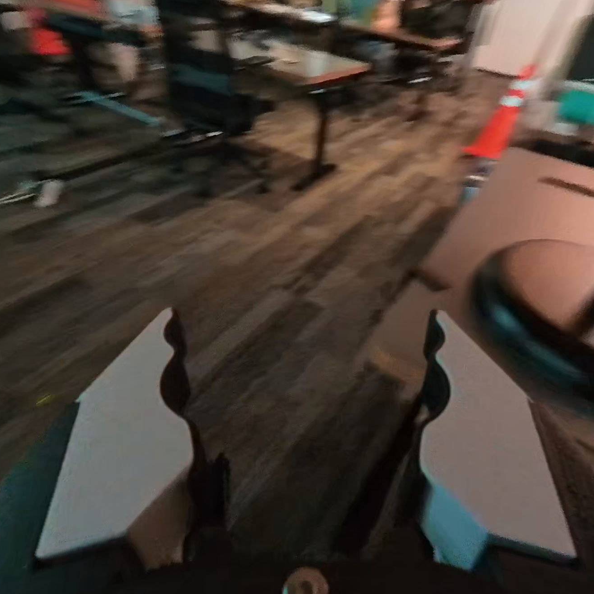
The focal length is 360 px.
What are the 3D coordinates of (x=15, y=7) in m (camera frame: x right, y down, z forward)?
(-1.554, -1.568, 2.322)

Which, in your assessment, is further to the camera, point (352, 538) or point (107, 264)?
point (107, 264)

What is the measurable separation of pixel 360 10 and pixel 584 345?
232.74 inches

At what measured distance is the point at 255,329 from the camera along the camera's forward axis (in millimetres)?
1501

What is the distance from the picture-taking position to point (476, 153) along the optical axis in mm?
3413

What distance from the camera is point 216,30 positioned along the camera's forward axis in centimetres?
193.7

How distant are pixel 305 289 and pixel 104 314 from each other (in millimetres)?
866

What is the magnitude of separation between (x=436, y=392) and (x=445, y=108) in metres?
5.647

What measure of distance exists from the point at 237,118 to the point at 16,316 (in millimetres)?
1502

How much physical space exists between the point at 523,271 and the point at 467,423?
0.363 meters

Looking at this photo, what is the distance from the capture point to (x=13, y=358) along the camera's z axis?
4.209 feet

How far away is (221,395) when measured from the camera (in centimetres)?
123.4

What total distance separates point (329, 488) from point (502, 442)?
1076 mm

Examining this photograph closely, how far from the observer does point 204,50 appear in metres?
2.058

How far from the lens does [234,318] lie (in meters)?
1.548

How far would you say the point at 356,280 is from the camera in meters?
1.842

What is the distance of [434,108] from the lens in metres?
4.825

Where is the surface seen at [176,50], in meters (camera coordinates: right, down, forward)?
(-0.628, -1.269, 2.140)

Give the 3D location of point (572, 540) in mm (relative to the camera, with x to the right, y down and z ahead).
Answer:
(46, 41, 53)
